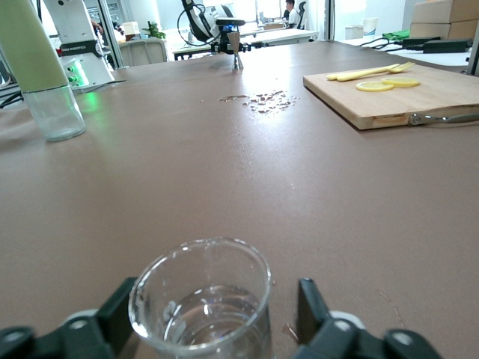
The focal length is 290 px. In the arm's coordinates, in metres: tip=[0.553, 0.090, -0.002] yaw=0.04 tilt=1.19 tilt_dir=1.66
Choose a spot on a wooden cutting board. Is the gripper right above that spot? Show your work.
Wooden cutting board: at (444, 93)
Where the gripper would land: (222, 286)
Error right in the picture ≈ 0.302 m
Error up in the picture ≈ 0.291 m
Picture right, in the arm's axes = (cos(yaw), sin(yaw)) = (cos(0.04), sin(0.04)) = (0.999, 0.040)
Picture up, in the arm's axes = (-sin(yaw), cos(yaw)) = (-0.040, 0.999)
Move = error right · picture right + error up · picture up = 0.302 · (0.999, 0.040) + 0.291 · (-0.040, 0.999) = (0.290, 0.303) m
Target = tip + move = (0.553, 0.090) + (0.290, 0.303) = (0.843, 0.393) m
Length of the move = √(0.290² + 0.303²) = 0.419 m
Lined up (within 0.02 m)? 0.419 ≥ 0.02, so no
